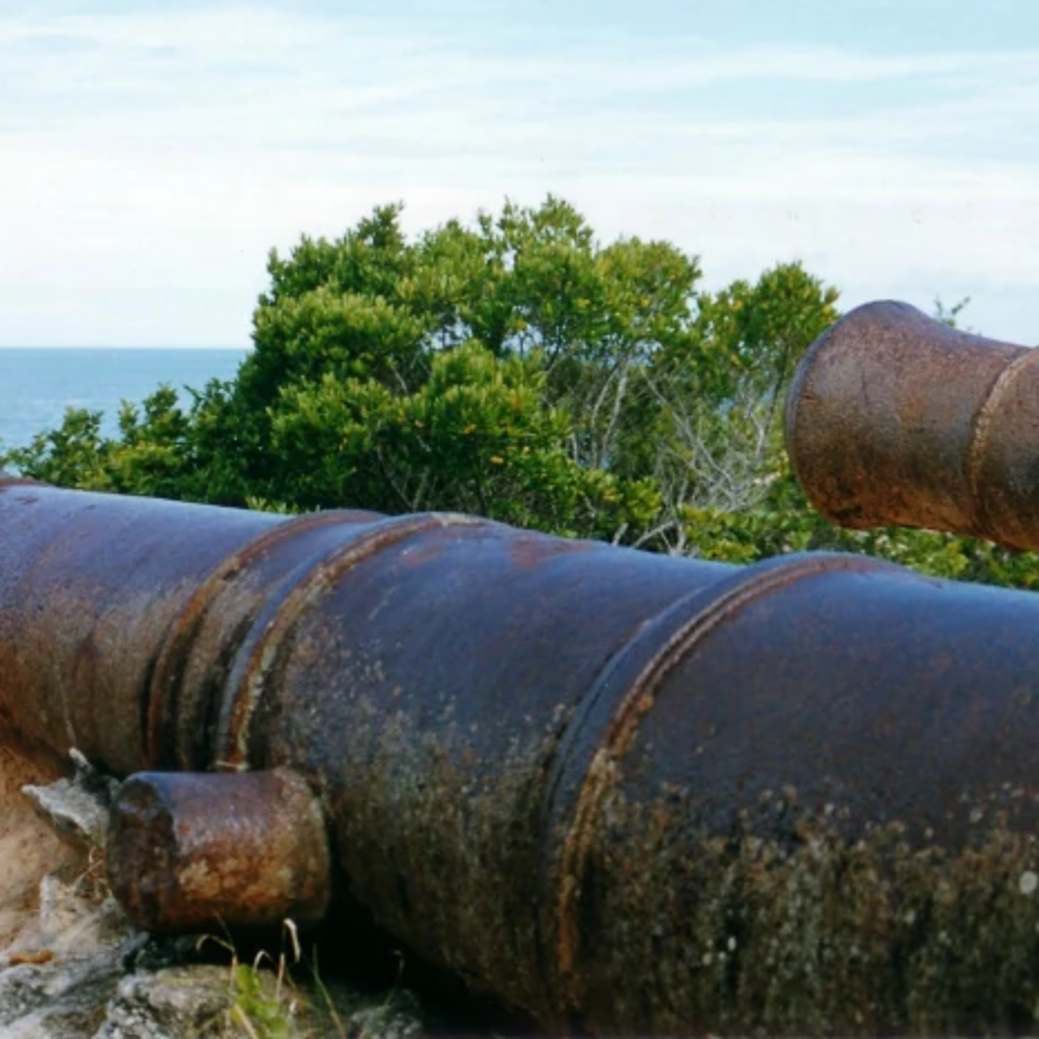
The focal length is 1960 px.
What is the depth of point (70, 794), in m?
4.059
